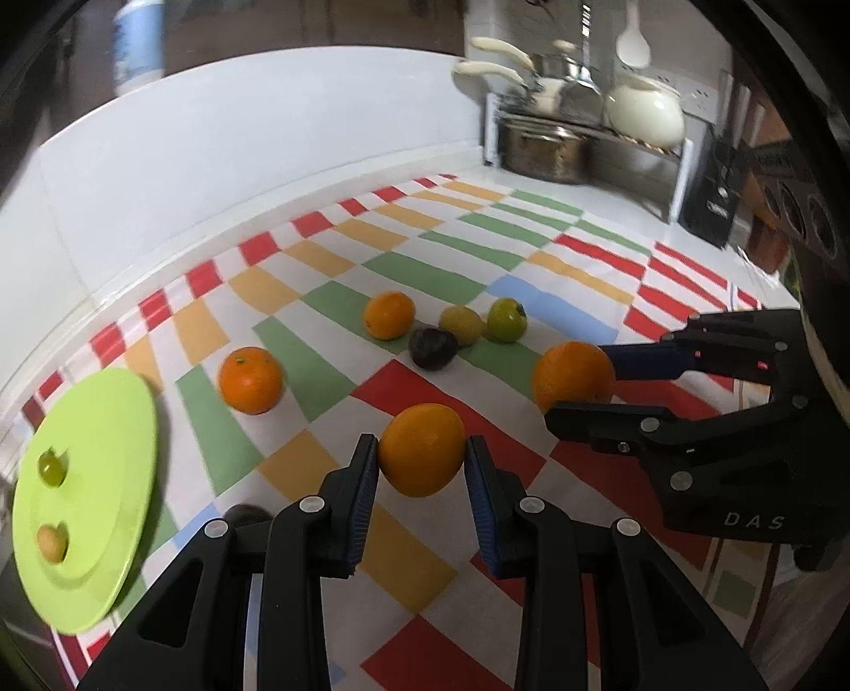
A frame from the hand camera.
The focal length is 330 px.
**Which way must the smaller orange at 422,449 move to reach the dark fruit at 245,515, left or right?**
Left.

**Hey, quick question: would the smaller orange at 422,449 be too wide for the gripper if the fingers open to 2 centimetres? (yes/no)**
Yes.

